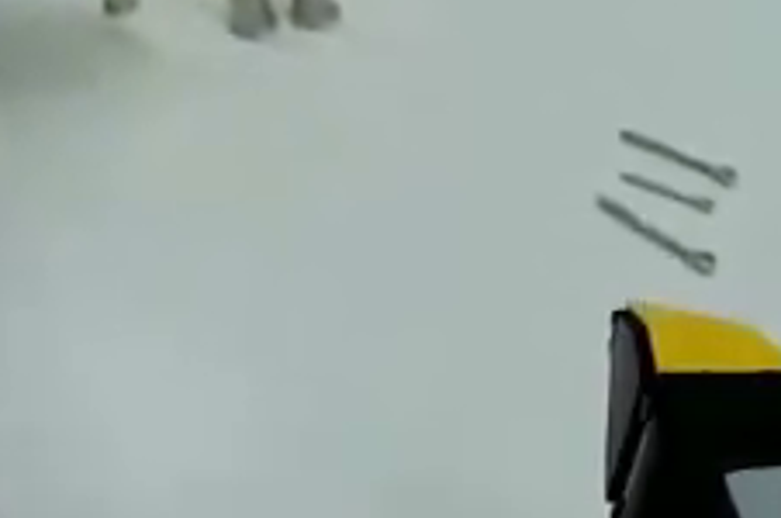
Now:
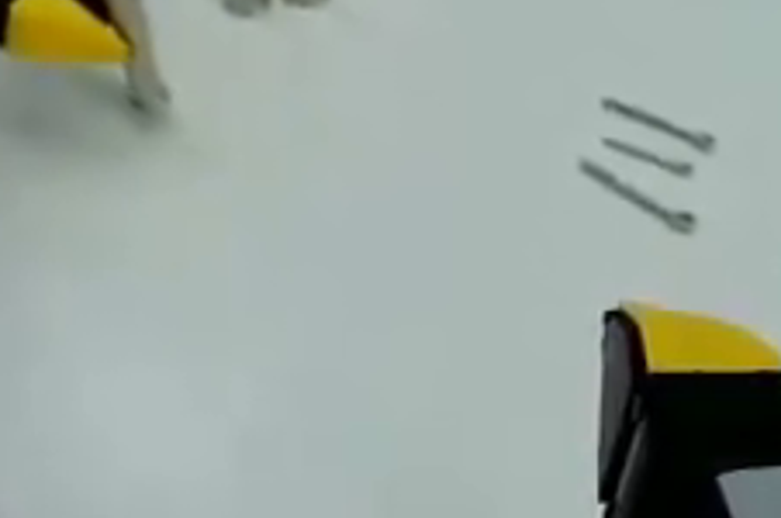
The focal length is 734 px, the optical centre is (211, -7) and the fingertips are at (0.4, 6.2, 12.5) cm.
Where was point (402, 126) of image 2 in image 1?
[413, 154]
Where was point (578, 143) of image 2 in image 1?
[596, 179]
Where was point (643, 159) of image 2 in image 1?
[663, 195]
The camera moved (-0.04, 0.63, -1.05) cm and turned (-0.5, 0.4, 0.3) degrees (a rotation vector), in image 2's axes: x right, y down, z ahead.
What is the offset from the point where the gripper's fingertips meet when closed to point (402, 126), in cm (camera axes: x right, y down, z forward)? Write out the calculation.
Match in image 1: (413, 154)
Lens distortion: too large to triangulate
Depth by eye ≈ 28.6 cm
Right of the camera ≈ 7.7 cm
Down from the camera ≈ 5.3 cm
Offset = (right, down, depth) - fingertips = (7.7, 5.3, 28.6) - (0.4, 6.2, 12.5) = (7.3, -0.9, 16.1) cm
Is that point where the fingertips would close? no
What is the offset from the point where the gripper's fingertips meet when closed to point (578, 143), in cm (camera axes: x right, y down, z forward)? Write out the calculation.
Match in image 1: (596, 179)
Lens distortion: too large to triangulate
Depth by eye ≈ 25.6 cm
Right of the camera ≈ 14.3 cm
Down from the camera ≈ 5.8 cm
Offset = (right, down, depth) - fingertips = (14.3, 5.8, 25.6) - (0.4, 6.2, 12.5) = (13.9, -0.4, 13.1) cm
Is that point where the fingertips would close? no
